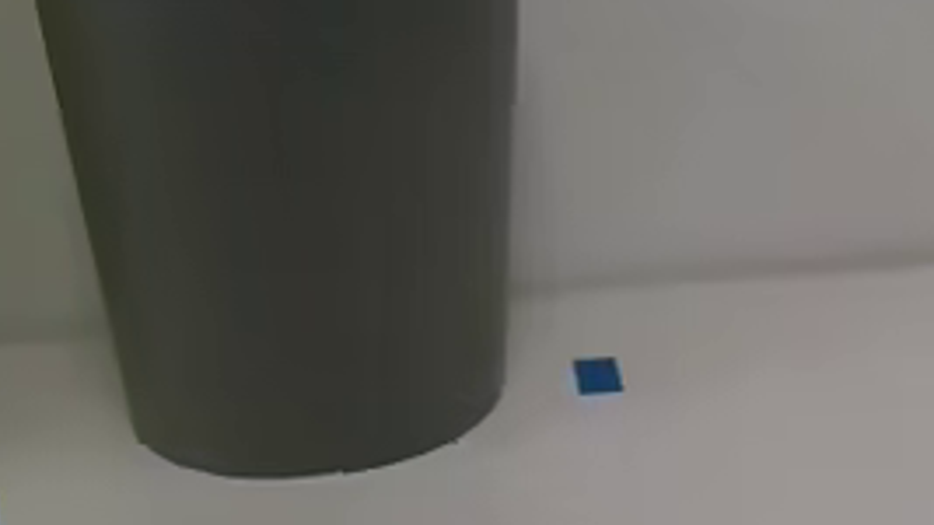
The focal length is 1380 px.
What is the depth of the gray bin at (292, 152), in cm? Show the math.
Actual span ~ 16.3 cm
Edge pixels: (79, 179), (508, 152)
Span in the image = sqrt((508 - 79)**2 + (179 - 152)**2) = 430 px
Depth = focal length * actual span / span in the image = 1380 * 16.3 / 430 = 52.3 cm
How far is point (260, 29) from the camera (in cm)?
46.0
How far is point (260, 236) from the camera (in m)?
0.484
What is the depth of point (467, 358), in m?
0.537
